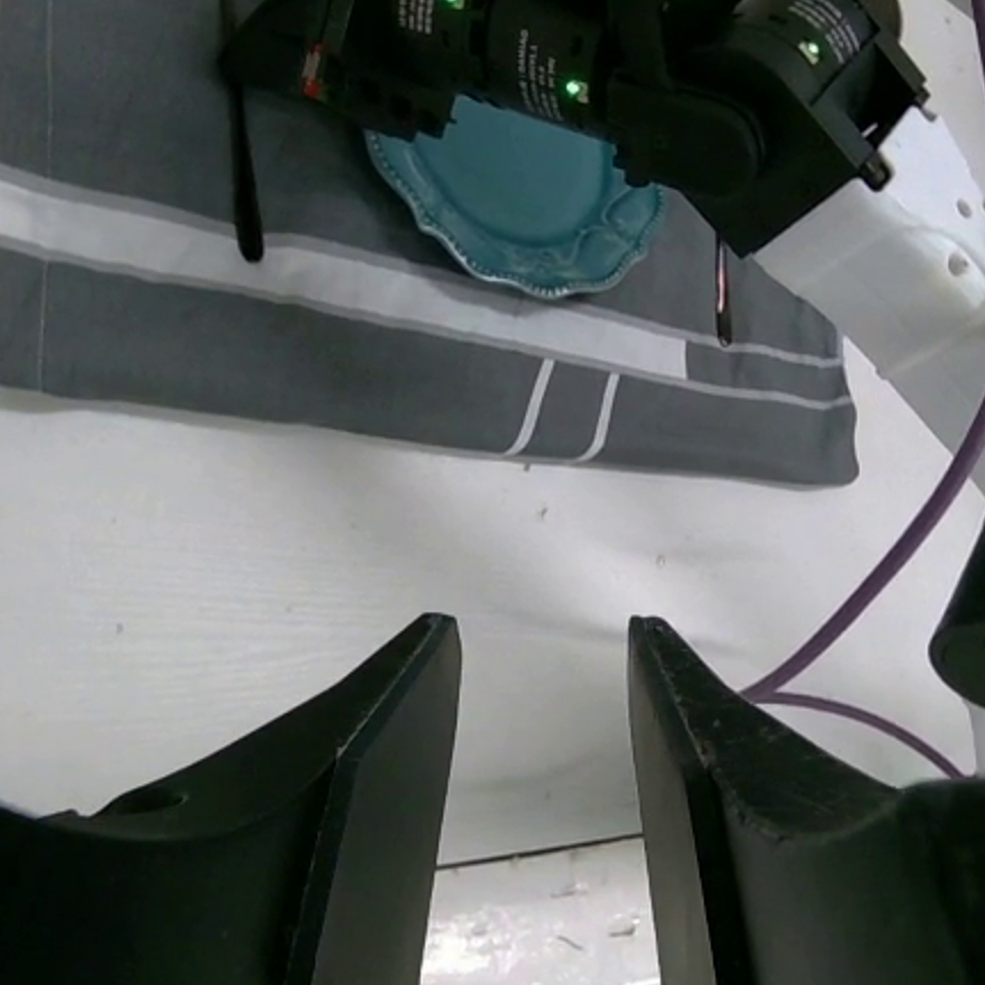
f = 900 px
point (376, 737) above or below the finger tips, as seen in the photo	Below
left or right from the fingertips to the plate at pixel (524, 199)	Left
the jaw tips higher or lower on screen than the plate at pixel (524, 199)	Lower
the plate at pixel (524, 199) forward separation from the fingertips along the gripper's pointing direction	14.8in
